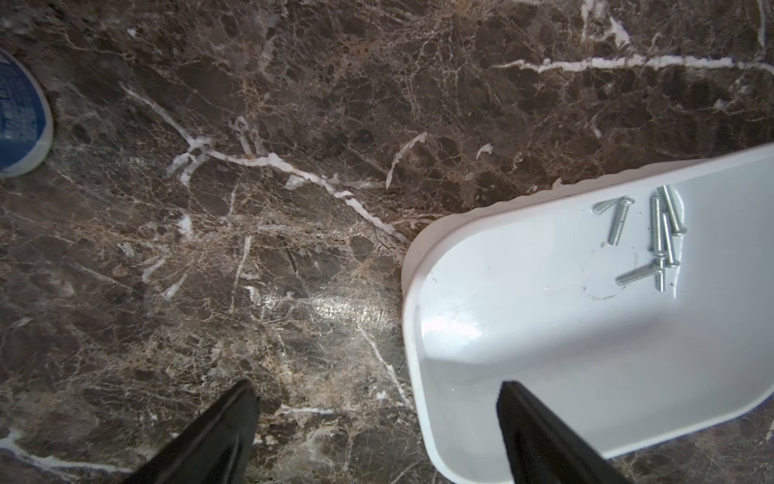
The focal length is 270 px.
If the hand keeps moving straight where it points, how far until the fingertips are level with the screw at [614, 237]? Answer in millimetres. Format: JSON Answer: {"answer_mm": 123}
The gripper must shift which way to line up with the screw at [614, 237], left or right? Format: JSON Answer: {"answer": "right"}
